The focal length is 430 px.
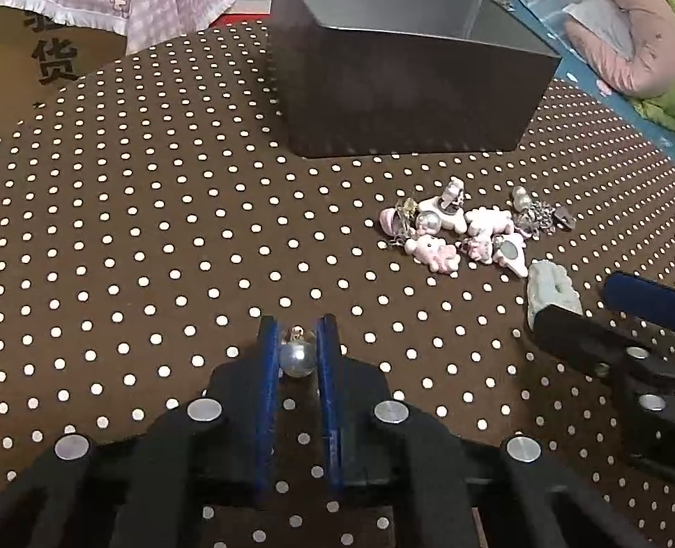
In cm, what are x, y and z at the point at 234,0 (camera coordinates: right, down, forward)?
(-28.1, -76.5, 101.3)

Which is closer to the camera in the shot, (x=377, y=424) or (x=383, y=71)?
(x=377, y=424)

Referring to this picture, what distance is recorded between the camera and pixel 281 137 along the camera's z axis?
20.7cm

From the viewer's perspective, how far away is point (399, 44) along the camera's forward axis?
160 millimetres

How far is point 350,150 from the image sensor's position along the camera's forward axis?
20.4cm

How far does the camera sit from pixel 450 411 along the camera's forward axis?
0.143 meters

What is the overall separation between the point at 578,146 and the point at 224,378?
0.292m

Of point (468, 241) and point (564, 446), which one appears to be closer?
point (564, 446)

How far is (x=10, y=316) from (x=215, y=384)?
0.097 meters

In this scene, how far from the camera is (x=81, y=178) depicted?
16.6 cm

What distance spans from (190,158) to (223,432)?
145mm

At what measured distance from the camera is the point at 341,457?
0.074 meters

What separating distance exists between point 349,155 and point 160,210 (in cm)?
9.5

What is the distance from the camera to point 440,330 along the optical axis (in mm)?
161

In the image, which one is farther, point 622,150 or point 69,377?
point 622,150

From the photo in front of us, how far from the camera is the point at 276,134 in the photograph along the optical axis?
20.8 centimetres

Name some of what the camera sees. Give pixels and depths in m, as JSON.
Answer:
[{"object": "dark open box", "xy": [404, 81], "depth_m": 0.177}, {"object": "pearl earring", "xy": [298, 358], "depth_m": 0.133}, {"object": "round table", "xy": [90, 256], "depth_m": 0.146}]

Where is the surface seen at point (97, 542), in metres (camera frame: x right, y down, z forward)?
(-0.039, 0.048, 0.055)
